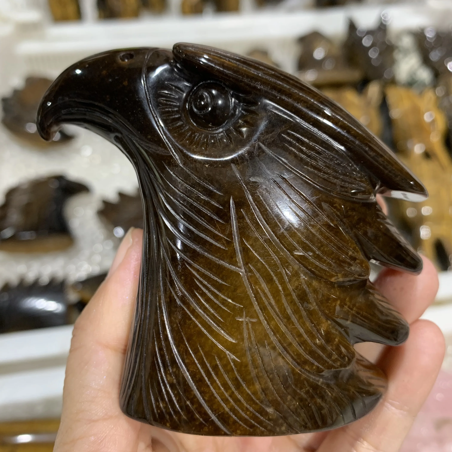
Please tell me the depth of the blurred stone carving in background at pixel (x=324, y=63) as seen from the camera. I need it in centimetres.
34.5 cm
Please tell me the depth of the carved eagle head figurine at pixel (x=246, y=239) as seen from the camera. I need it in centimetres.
15.3 cm
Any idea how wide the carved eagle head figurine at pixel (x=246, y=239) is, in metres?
0.110 m
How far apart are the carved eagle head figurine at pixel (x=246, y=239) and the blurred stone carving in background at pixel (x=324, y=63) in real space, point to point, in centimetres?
22.4 cm
